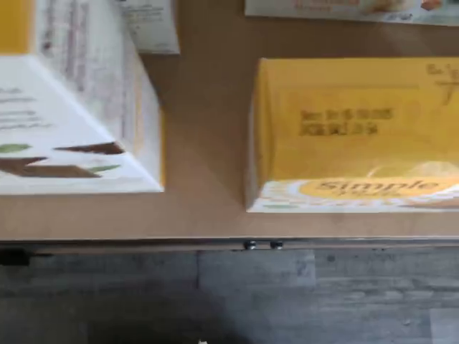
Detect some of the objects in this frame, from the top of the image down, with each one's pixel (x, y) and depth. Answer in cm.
- white box: [152, 24], 25.1 cm
- white box: [80, 110], 11.7 cm
- yellow box: [336, 135], 14.5 cm

